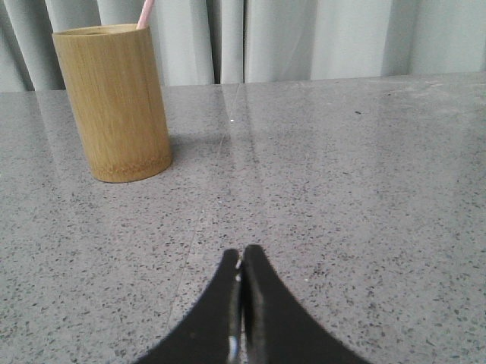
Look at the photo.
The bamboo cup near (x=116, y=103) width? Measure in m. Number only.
0.076
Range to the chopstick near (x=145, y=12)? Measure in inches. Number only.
12.3
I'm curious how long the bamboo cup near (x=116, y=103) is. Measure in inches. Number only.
5.8
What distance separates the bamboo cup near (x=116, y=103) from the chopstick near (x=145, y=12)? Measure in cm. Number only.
8.0
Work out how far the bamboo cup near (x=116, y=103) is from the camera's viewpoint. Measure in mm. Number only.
307
